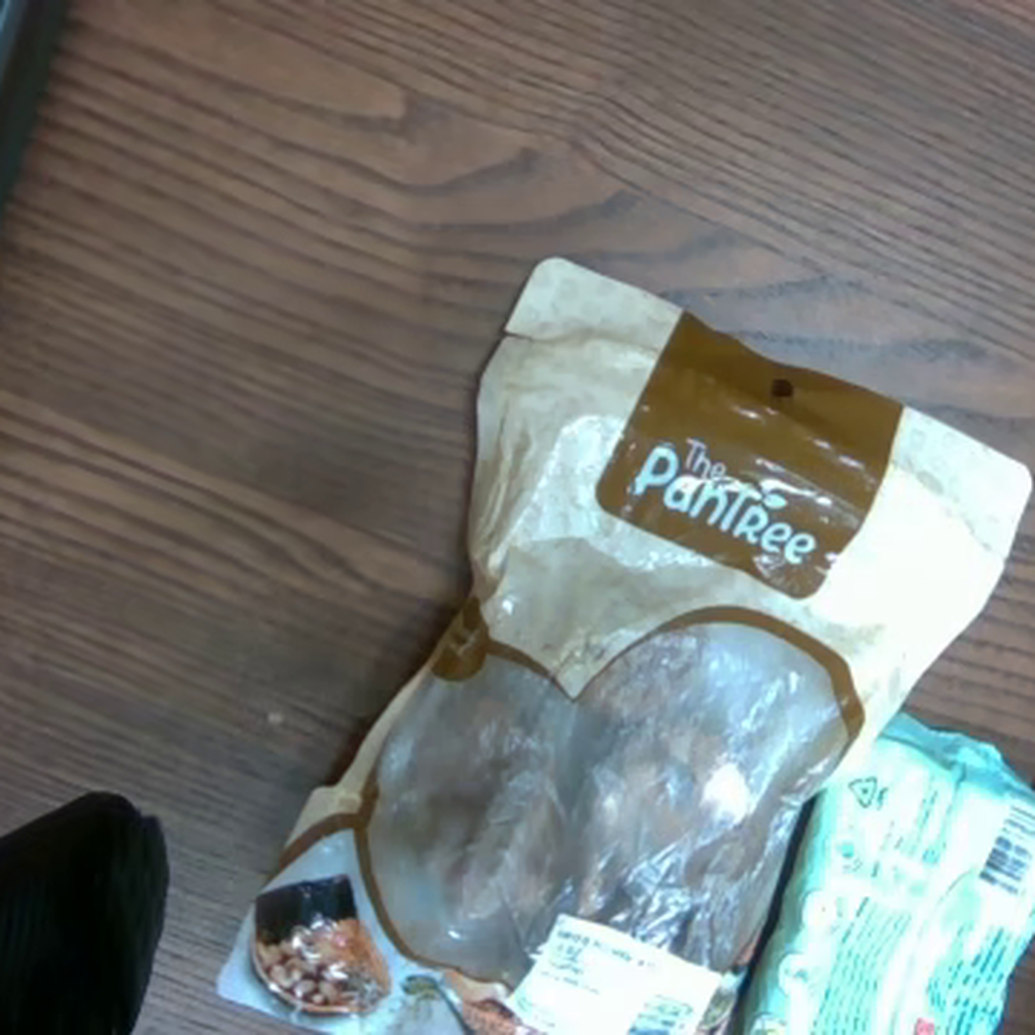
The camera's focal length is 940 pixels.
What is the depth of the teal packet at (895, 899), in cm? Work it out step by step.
True size ≈ 7.2 cm
Opposite edges: (794, 862), (1026, 949)
Apparent size = √((1026 − 794)² + (949 − 862)²) = 248 px
Depth = focal length × true size ÷ apparent size = 940 × 7.2 ÷ 248 = 27.3 cm
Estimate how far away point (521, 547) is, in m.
0.245
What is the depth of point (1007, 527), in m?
0.264
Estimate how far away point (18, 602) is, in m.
0.266
